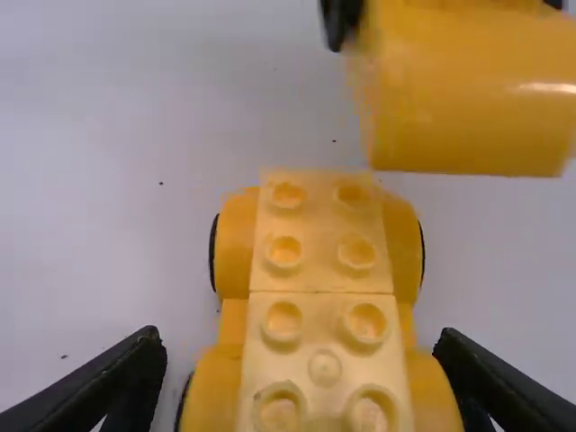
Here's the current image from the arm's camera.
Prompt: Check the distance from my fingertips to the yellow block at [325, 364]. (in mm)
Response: 28 mm.

